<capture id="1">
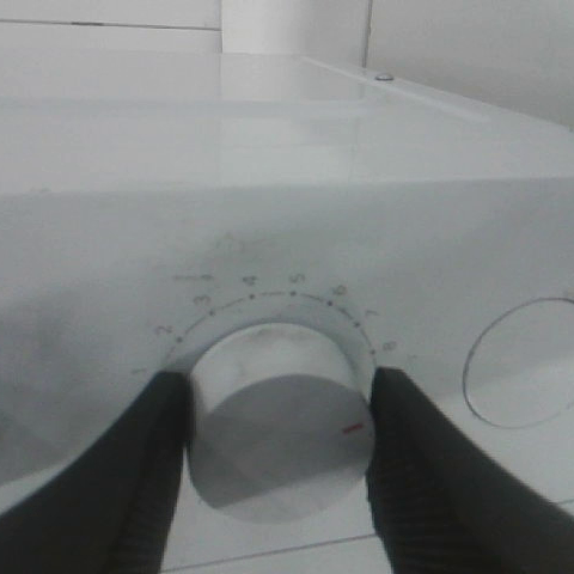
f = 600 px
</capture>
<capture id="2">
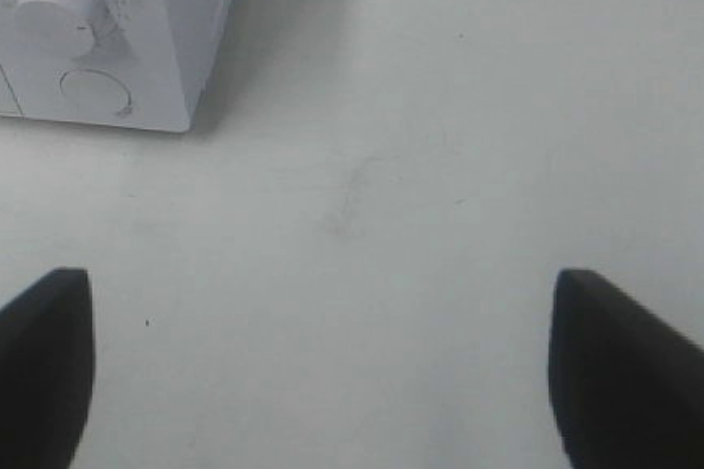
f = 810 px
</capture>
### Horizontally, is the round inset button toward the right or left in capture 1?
Right

